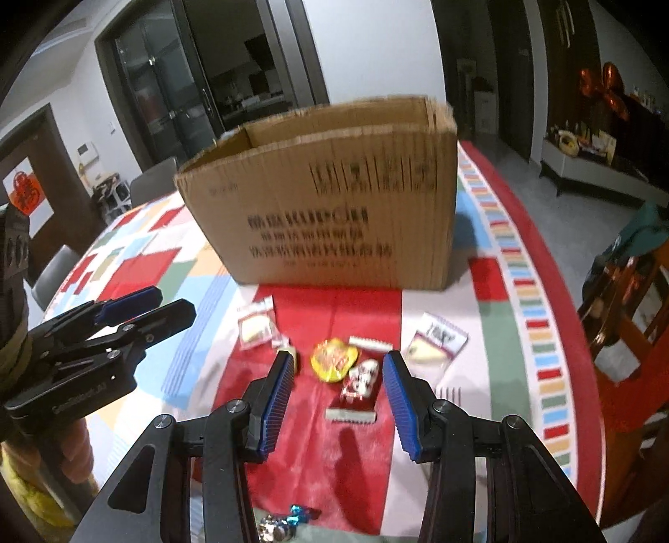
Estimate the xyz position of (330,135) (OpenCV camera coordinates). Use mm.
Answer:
(-5, -92, 137)

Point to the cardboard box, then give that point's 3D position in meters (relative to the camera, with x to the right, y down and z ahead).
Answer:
(335, 217), at (-0.003, -0.052, 0.186)

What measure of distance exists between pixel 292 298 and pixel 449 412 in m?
0.210

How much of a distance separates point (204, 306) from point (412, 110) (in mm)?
330

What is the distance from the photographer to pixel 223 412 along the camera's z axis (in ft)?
0.231

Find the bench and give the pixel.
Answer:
(494,343)

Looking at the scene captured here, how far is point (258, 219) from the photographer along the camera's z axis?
7.96 inches

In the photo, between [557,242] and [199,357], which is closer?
[199,357]

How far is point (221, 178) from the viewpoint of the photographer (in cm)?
17.4

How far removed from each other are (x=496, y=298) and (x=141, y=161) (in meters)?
2.317

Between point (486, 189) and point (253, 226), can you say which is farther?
point (486, 189)

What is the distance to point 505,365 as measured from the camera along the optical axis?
167 millimetres

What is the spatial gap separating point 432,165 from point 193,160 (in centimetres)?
22.0

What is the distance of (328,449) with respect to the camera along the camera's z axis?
0.519 ft

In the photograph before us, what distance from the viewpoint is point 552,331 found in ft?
0.557

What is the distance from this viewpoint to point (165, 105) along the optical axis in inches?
45.31

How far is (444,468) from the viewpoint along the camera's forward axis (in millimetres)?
50

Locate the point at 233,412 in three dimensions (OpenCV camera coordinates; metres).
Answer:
(-0.033, 0.040, 0.070)

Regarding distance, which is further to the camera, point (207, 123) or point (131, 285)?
point (207, 123)
